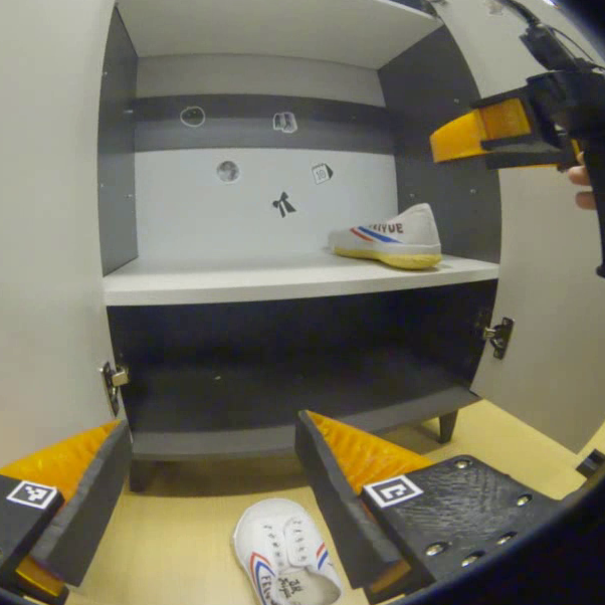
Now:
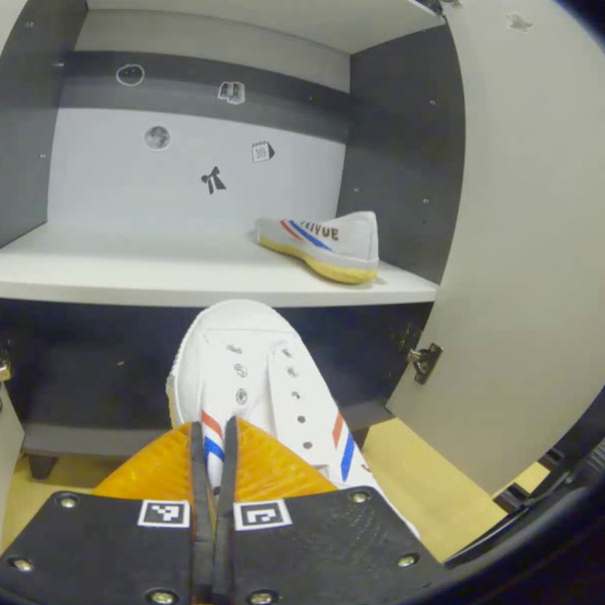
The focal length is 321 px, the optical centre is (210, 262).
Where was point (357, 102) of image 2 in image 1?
[393, 113]
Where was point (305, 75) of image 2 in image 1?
[335, 100]
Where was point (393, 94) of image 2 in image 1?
[428, 105]
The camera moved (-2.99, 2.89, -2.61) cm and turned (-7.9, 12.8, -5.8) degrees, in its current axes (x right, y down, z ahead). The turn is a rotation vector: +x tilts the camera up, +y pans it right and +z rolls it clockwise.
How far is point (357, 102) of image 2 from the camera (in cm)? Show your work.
Match in image 1: (393, 113)
Lens distortion: too large to triangulate
Estimated depth ≈ 60.5 cm
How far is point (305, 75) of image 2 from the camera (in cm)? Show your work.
Match in image 1: (335, 100)
Lens distortion: too large to triangulate
Estimated depth ≈ 58.9 cm
